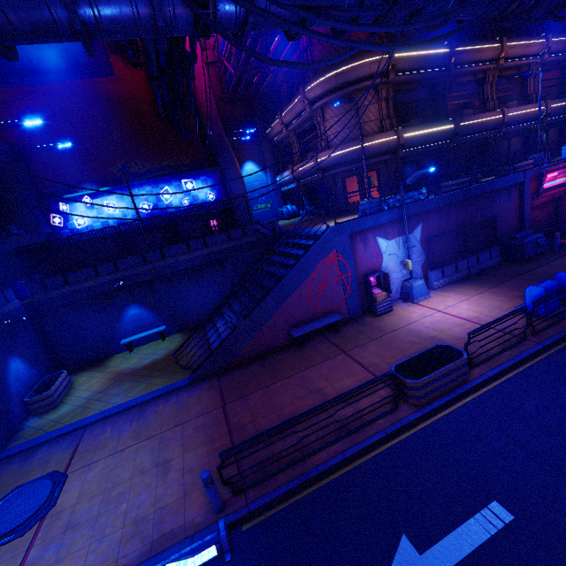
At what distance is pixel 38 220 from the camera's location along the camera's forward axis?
18.1 meters

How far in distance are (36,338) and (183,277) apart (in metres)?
7.80

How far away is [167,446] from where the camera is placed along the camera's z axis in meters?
8.71

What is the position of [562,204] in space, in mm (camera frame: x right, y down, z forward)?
(18746, -5242, 18953)

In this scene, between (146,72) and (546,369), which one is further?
(146,72)

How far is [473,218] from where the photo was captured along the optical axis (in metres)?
15.9

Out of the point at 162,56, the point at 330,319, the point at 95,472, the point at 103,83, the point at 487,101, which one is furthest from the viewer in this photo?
the point at 487,101

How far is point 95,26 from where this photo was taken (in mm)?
5676

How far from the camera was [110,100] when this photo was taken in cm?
2000

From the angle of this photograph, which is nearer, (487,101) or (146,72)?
(146,72)

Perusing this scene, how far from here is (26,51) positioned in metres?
18.2

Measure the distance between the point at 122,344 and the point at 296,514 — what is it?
1371 centimetres

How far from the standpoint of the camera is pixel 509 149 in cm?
2427

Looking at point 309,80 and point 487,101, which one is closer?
point 309,80

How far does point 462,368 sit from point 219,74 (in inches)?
1244

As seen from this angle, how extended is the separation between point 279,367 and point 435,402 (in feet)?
18.4

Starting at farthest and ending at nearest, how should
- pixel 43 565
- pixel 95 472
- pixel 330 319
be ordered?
pixel 330 319 > pixel 95 472 > pixel 43 565

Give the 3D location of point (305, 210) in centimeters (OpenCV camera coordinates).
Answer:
(220, -711, 2759)

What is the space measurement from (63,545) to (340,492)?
6488 mm

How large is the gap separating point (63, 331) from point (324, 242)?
48.4 ft

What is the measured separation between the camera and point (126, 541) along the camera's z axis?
6242 millimetres

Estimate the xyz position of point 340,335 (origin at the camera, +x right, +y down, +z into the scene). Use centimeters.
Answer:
(260, 236, 1271)

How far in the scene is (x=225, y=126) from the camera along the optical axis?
2823cm
